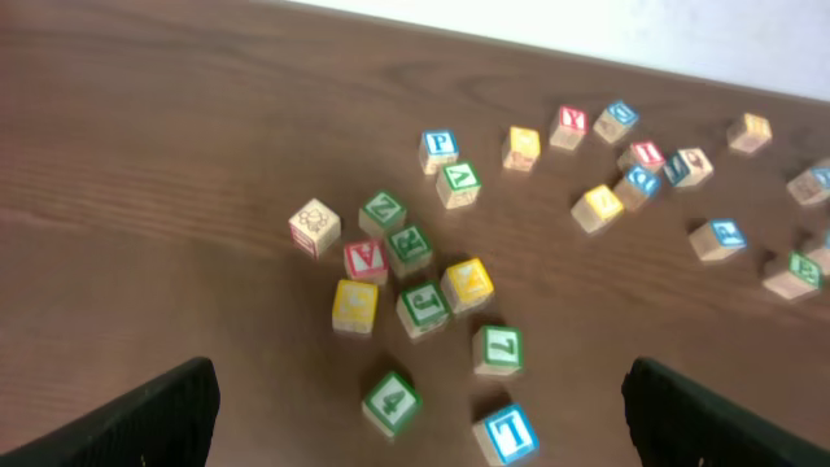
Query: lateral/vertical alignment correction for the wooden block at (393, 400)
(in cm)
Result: left 1.6 cm and down 15.4 cm
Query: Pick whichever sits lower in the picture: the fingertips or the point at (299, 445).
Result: the point at (299, 445)
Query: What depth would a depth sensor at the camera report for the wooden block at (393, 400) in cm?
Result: 28.4 cm
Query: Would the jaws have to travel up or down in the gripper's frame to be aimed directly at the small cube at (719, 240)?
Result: down
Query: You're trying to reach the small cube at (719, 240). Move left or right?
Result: right
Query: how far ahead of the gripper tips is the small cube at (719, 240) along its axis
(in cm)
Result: 28.2 cm
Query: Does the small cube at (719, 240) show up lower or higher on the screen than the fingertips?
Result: higher
